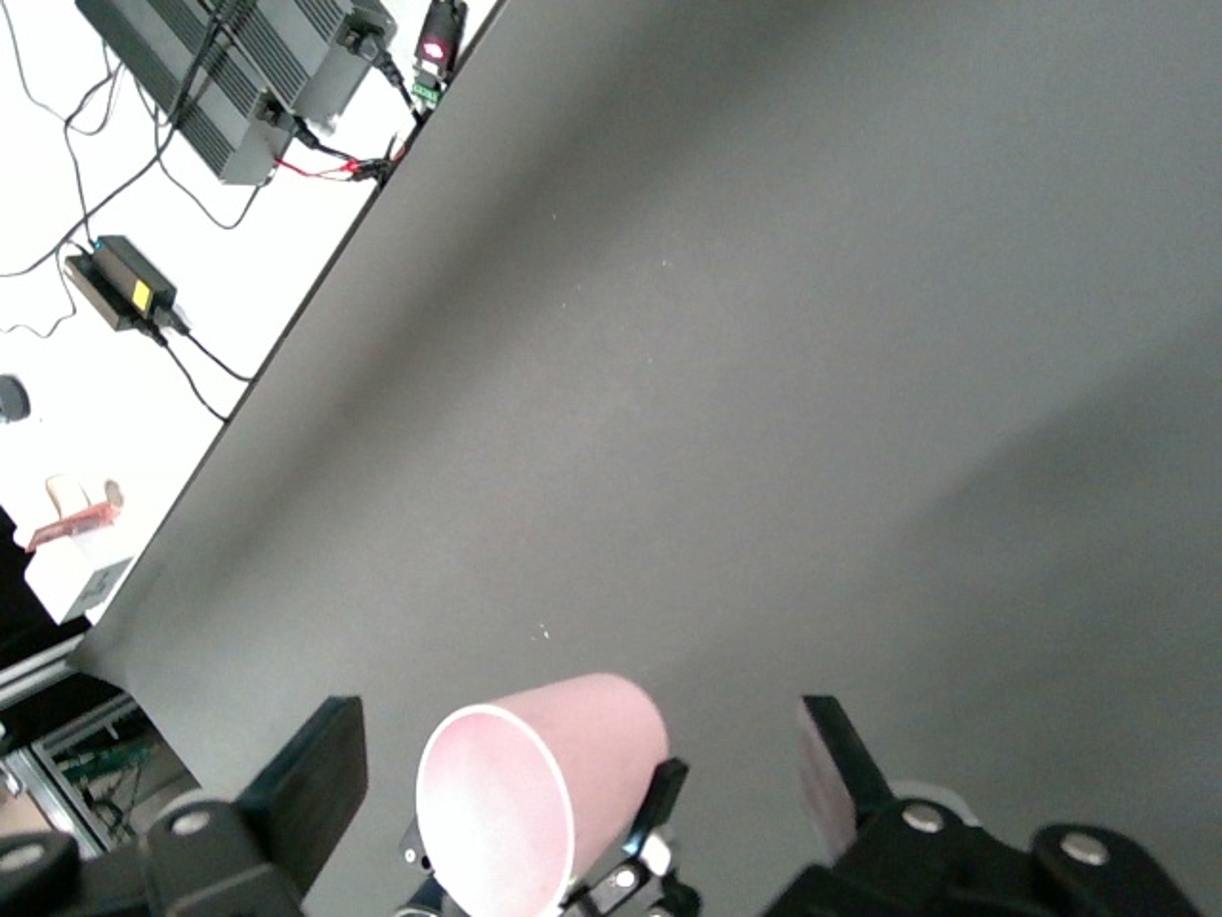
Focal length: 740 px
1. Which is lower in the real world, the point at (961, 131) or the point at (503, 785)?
the point at (961, 131)
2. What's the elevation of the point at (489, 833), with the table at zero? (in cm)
roughly 38.4 centimetres
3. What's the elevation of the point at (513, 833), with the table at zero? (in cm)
roughly 37.8 centimetres
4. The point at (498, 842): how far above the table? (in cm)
roughly 38.4 centimetres
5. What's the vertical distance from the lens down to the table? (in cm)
roughly 58.3 centimetres
